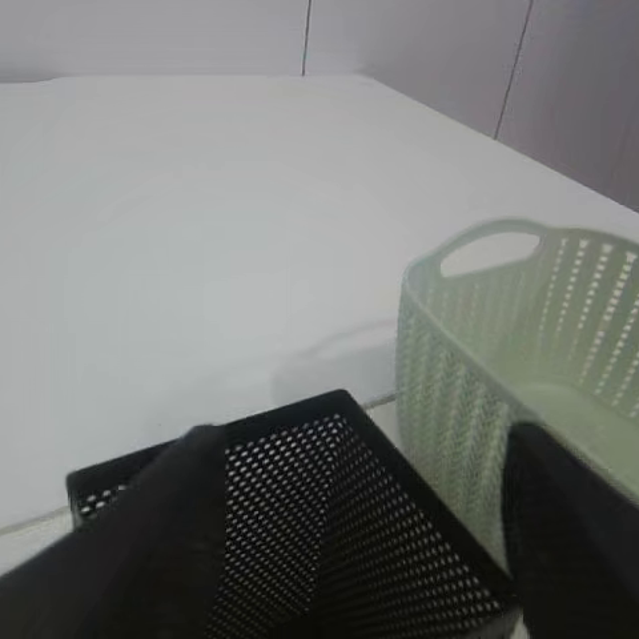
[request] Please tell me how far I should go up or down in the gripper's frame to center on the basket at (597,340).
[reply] down 74 mm
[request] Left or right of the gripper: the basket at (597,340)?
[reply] right
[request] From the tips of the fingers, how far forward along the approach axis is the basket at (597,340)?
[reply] 218 mm
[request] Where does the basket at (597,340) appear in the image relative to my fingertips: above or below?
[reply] above
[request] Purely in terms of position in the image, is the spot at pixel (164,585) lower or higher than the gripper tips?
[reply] lower
